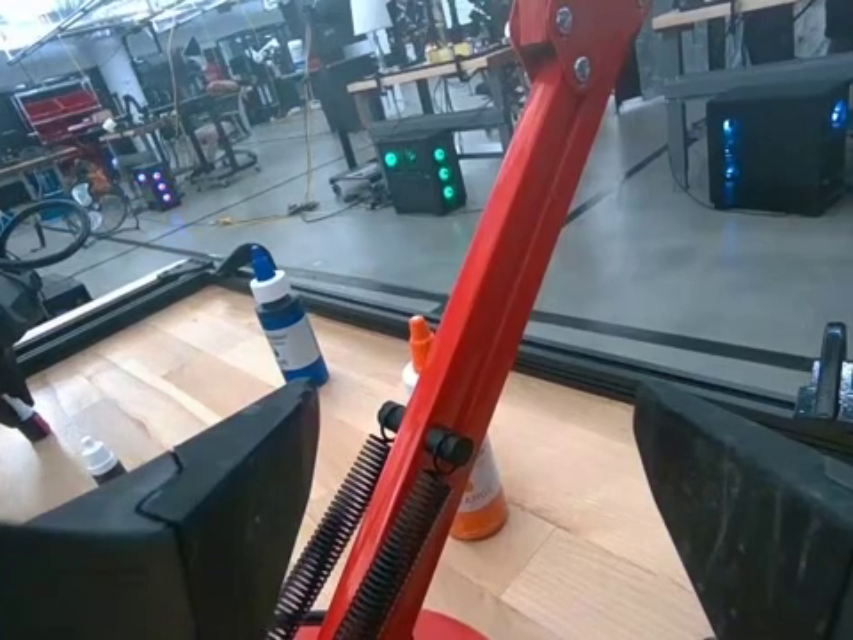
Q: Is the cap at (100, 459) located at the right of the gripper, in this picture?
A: nope
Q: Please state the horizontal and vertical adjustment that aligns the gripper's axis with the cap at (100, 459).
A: left 232 mm and down 167 mm
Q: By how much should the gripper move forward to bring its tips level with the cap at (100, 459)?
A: 230 mm
